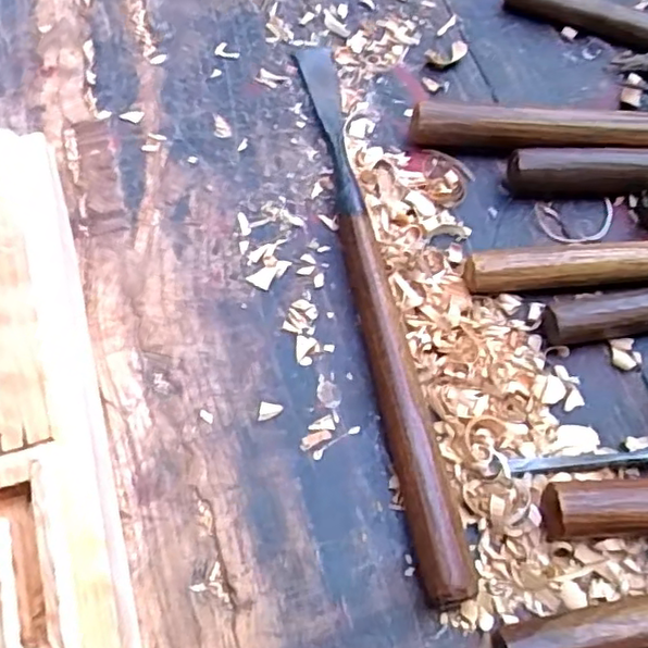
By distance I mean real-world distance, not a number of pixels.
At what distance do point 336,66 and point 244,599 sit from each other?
0.24 metres

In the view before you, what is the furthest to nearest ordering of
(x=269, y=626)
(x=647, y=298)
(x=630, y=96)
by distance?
(x=630, y=96)
(x=647, y=298)
(x=269, y=626)

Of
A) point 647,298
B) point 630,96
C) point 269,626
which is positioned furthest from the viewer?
point 630,96

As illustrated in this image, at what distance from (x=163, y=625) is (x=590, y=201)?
0.24m

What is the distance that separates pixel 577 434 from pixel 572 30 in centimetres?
20.5

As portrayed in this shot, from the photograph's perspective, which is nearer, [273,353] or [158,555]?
[158,555]

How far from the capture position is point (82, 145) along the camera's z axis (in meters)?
0.32

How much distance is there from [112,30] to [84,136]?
2.68 inches

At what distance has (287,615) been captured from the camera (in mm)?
232

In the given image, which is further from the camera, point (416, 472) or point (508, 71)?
point (508, 71)

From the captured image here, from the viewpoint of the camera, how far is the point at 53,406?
0.768 ft

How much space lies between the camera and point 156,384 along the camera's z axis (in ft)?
0.88

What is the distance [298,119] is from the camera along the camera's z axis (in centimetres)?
32.2

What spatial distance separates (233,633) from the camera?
231mm

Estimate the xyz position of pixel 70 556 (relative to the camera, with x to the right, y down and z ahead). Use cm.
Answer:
(-7.9, 7.2, 21.4)

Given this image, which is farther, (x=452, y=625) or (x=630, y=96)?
(x=630, y=96)

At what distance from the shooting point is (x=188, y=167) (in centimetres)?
31.1

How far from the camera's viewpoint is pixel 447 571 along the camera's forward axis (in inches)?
8.75

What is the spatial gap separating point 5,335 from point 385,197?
0.16 meters

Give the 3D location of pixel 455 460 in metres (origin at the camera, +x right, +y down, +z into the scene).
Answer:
(0.048, 0.050, 0.252)

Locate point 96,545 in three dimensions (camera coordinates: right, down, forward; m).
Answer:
(-0.072, 0.070, 0.218)

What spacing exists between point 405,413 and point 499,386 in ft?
0.14

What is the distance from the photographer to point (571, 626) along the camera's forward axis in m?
0.22
